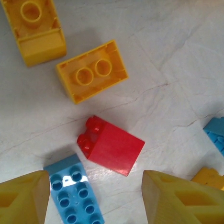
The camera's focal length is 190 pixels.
> how far do the fingers have to go forward to get to the light blue brick at column 73, row 193
Tell me briefly.
Around 3.8 cm to go.
> need to line up on the light blue brick at column 73, row 193, how much each way
Answer in a sentence.
That's 1.8 cm to the left and 5.4 cm down.
